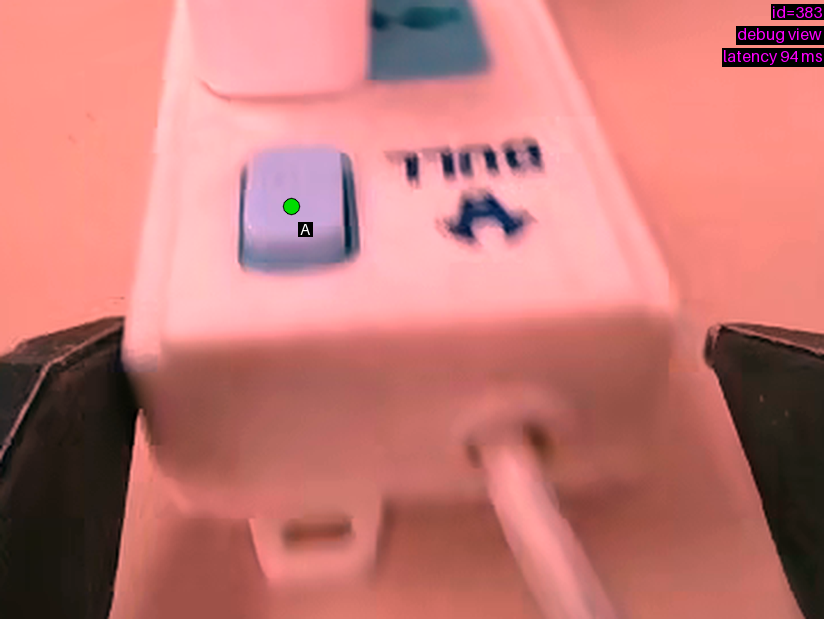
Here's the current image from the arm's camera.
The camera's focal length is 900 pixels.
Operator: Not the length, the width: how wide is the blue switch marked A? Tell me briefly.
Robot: 1.2 centimetres
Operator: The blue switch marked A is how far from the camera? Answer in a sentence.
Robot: It's about 9.5 centimetres away.
